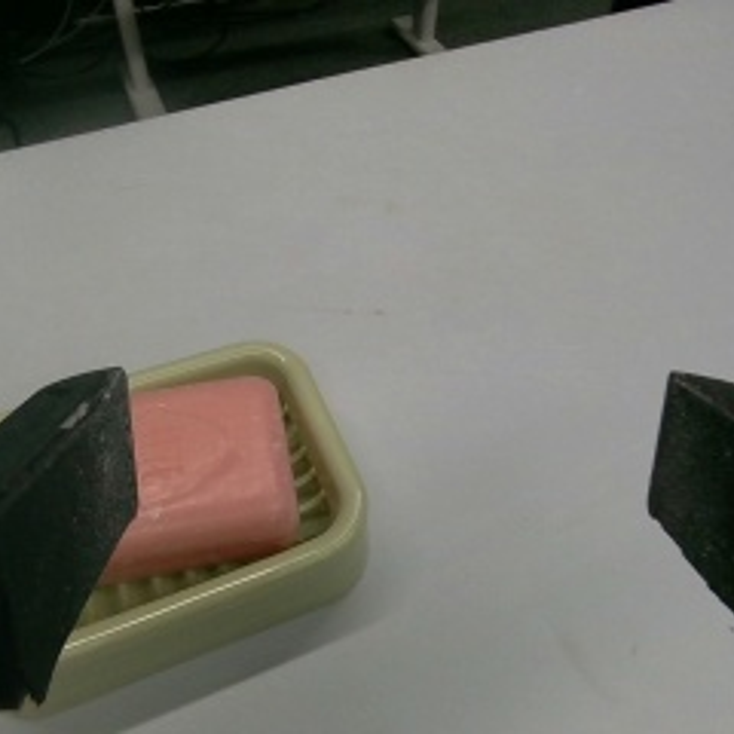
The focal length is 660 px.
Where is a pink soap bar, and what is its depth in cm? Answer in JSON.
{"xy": [215, 478], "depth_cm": 18.4}
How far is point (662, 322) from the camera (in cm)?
28.0
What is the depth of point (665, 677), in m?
0.20
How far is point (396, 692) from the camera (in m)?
0.19
